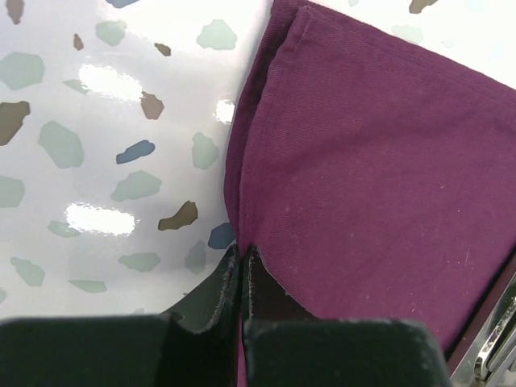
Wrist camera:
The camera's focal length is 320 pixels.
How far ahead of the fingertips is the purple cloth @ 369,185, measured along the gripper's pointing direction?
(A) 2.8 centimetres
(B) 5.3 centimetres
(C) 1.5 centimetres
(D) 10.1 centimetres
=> (A) 2.8 centimetres
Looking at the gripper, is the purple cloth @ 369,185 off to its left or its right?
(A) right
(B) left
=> (A) right
